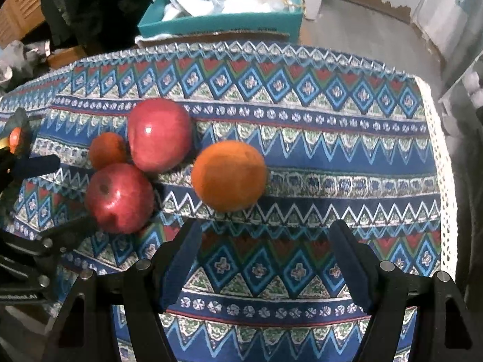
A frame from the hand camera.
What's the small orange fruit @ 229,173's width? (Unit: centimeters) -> 6.1
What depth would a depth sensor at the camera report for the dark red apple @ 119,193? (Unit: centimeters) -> 14.4
